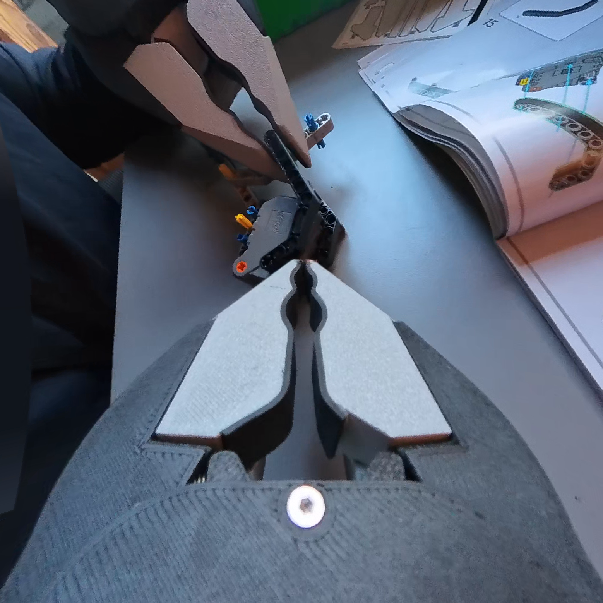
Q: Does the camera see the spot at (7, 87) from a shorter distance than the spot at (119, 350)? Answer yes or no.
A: No
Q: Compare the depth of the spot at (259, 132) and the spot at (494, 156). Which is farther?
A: spot at (259, 132)
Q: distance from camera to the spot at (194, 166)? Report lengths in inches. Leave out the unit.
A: 10.8
